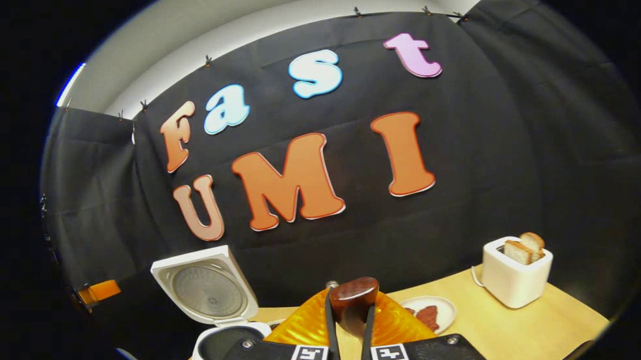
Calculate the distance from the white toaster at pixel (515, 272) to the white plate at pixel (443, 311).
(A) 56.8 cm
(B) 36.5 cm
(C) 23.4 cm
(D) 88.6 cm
(C)
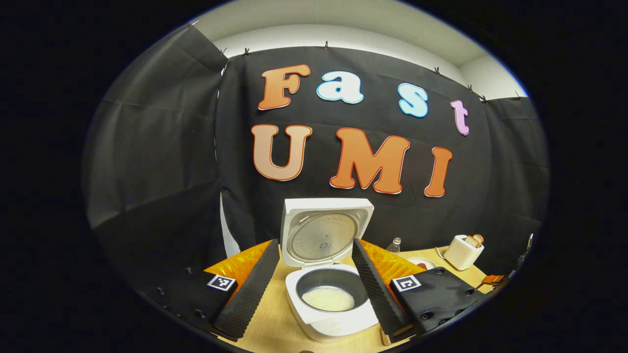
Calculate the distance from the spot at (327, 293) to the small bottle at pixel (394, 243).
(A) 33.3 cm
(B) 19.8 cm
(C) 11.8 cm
(A)
